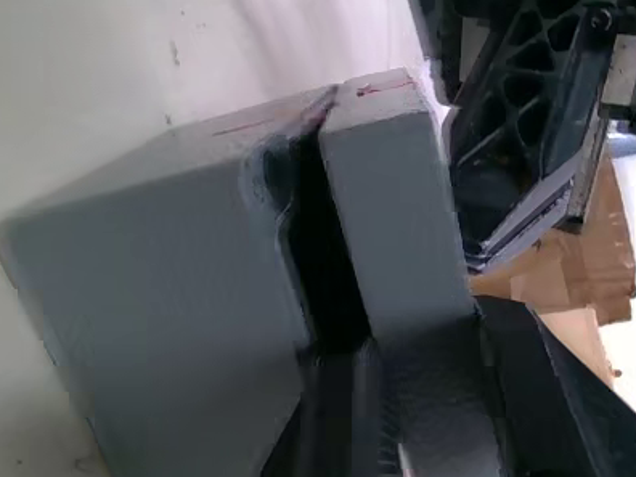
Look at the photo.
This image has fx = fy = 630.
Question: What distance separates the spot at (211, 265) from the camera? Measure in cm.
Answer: Around 8.9 cm.

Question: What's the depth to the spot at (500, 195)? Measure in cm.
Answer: The spot at (500, 195) sits about 12.3 cm away.

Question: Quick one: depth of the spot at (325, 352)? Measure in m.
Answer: 0.094 m from the camera.

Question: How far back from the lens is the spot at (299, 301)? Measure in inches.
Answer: Its depth is about 3.6 in.

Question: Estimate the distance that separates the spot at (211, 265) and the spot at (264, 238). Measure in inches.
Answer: Around 0.3 in.

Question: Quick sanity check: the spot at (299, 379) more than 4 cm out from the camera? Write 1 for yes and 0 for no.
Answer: 1

